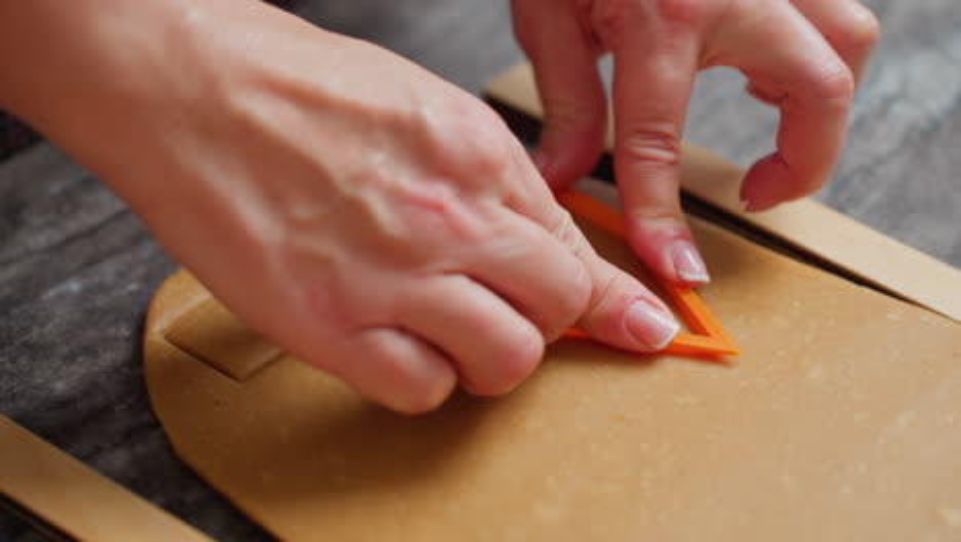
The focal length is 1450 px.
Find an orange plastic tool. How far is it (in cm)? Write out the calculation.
Pixel: (678, 294)
Opposite edges: (567, 191), (721, 356)
Size in the image = sqrt((721 - 567)^2 + (356 - 191)^2) = 226 px
Actual size: about 5.2 cm
Depth = focal length * actual size / size in the image = 1450 * 5.2 / 226 = 33.4 cm
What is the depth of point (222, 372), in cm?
32.8
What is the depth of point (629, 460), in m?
0.307
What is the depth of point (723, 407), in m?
0.318
